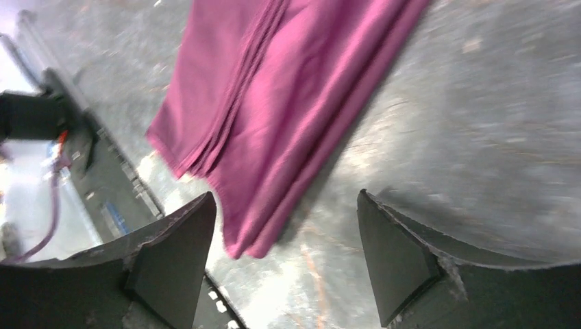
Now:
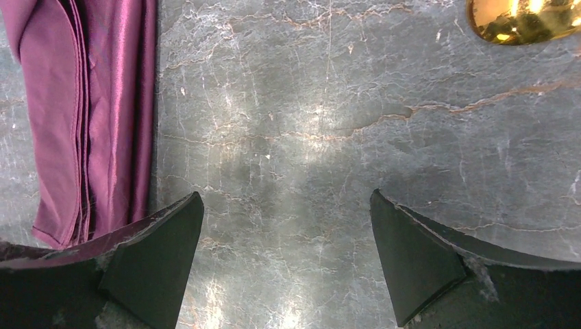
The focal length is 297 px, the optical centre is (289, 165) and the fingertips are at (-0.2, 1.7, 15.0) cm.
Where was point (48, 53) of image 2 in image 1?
out of view
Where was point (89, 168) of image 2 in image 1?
[247, 92]
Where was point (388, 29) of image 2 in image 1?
out of view
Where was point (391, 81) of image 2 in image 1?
out of view
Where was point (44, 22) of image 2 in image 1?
out of view
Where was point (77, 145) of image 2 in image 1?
[245, 58]
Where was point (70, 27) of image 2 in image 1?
out of view
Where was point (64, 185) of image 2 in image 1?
[202, 97]
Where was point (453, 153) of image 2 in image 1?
out of view
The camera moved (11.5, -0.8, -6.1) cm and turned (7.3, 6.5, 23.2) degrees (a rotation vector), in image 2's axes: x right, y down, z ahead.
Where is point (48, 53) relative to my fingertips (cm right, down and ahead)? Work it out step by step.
In image 1: out of view, so can't triangulate
Depth ≈ 25.3 cm
Right of the camera ≈ -20.8 cm
Down from the camera ≈ -9.7 cm
Offset = (right, down, depth) - fingertips = (-20.8, -9.7, 25.3) - (-0.2, 1.7, 15.0) = (-20.6, -11.4, 10.3) cm
Between the fingers? no
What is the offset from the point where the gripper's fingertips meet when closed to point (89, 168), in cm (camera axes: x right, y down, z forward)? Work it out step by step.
In image 1: (247, 92)
Lens distortion: small
Corrected for the turn = (247, 92) rotated by (-7.3, -6.5, -23.2) degrees = (196, 158)
Parallax in x = 196 - 89 = 107 px
Pixels from centre = 196 - 289 = -93 px
Depth = (focal length · move right - pixels from centre · move ahead) / parallax = (297 · 11.5 - (-93) · (-6.1)) / 107 = (3415.5 - 567.3) / 107 = 2848.2 / 107 = 26.6 cm
Right of the camera ≈ -18.1 cm
Down from the camera ≈ 0.3 cm
Offset = (right, down, depth) - fingertips = (-18.1, 0.3, 26.6) - (-0.2, 1.7, 15.0) = (-17.9, -1.4, 11.6) cm
Between the fingers? no
